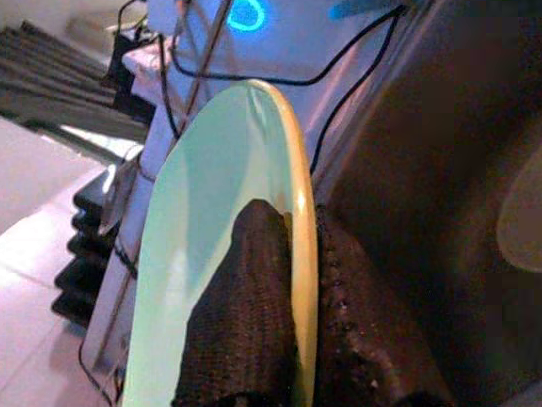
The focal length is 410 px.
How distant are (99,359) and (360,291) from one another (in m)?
0.939

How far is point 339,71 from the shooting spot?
48.8cm

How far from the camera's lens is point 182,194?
0.712 feet

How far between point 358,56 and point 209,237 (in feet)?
1.184

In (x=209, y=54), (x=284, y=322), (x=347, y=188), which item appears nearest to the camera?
(x=284, y=322)

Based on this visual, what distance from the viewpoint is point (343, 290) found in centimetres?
6.4

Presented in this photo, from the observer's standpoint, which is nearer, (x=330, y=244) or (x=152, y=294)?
(x=330, y=244)

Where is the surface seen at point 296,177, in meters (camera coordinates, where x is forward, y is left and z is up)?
(0.084, -0.005, 0.005)

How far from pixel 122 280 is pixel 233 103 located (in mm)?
651

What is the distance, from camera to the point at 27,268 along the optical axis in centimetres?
106.3

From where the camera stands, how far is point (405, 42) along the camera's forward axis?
39.3cm

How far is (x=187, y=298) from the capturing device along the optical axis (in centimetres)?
20.4

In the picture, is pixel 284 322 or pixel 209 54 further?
pixel 209 54

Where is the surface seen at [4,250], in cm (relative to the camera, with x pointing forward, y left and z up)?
(107.6, 72.5, -12.8)

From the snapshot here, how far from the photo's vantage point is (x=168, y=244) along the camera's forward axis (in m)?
0.226

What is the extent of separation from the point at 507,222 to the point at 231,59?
369mm

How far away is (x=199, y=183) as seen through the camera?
0.200 metres

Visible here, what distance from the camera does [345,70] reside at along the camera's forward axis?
0.484 m

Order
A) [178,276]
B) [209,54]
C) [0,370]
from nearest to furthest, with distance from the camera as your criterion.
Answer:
[178,276] < [209,54] < [0,370]

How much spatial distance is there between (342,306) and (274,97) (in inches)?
2.56

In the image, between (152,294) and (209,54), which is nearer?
(152,294)

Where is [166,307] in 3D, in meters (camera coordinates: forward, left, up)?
(0.214, 0.056, -0.055)
